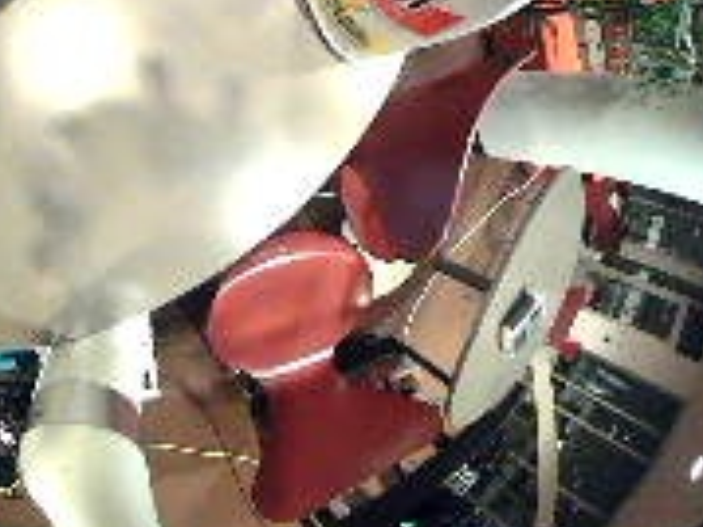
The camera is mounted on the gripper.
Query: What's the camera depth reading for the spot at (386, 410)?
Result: 74.9 cm.
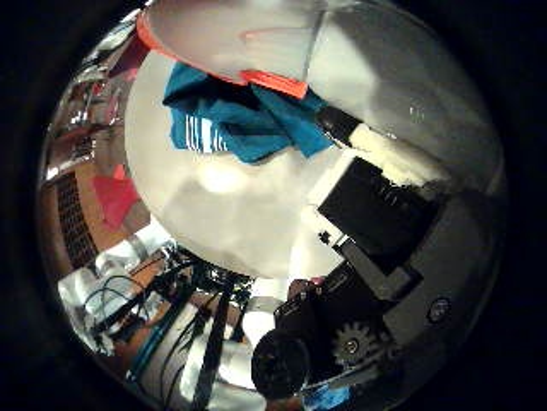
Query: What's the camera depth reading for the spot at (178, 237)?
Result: 32.6 cm.
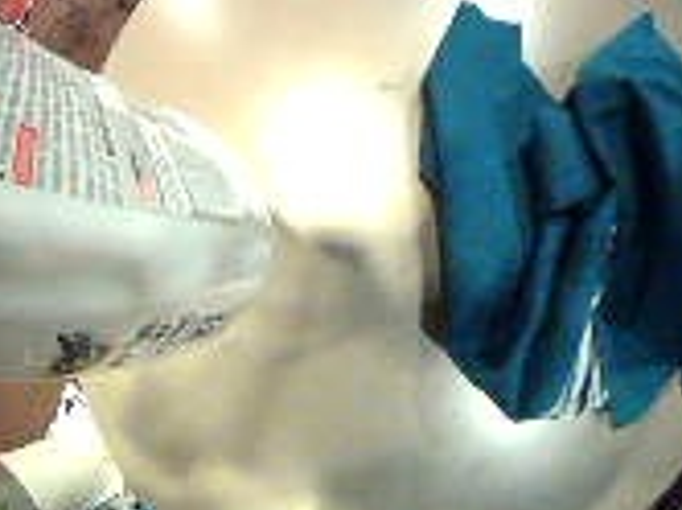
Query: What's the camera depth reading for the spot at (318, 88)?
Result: 19.6 cm.
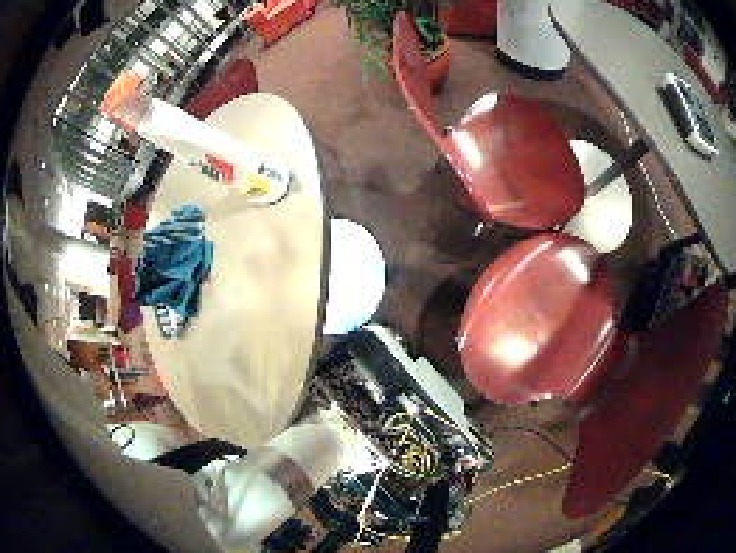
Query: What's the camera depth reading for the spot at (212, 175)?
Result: 21.6 cm.
